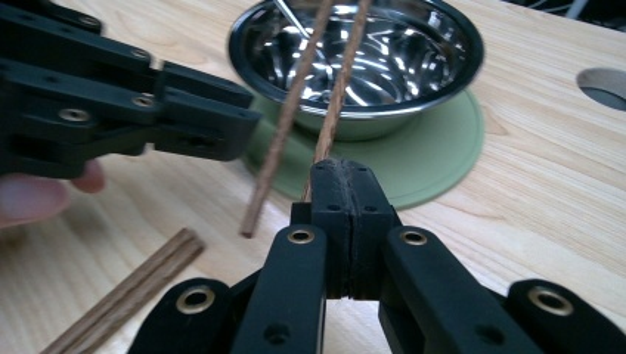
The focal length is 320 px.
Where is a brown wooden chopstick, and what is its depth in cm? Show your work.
Position in the image: (87, 334)
Edge pixels: (114, 287), (135, 311)
Apparent size = √((135 - 114)² + (311 - 287)²) = 32 px
True size ≈ 1.4 cm
Distance from the camera = focal length · true size / apparent size = 320 · 1.4 / 32 = 14.0 cm
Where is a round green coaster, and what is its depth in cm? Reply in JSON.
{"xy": [420, 158], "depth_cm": 18.2}
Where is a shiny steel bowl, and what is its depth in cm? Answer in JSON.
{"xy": [418, 62], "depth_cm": 20.2}
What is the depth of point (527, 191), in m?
0.172
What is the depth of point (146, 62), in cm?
12.6
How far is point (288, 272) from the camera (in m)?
0.057
